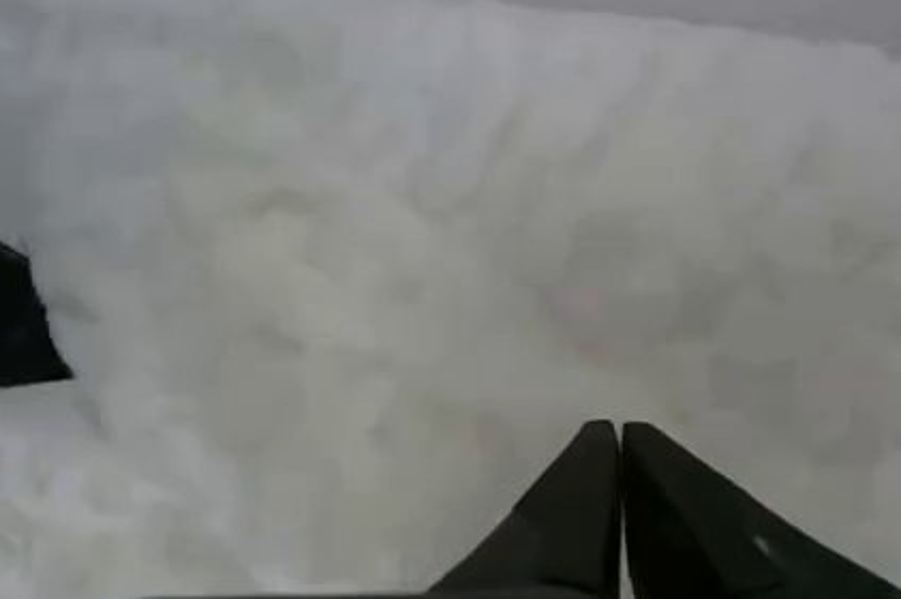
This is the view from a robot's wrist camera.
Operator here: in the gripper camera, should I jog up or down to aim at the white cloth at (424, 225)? up
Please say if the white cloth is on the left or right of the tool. left
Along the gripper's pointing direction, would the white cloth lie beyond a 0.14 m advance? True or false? false
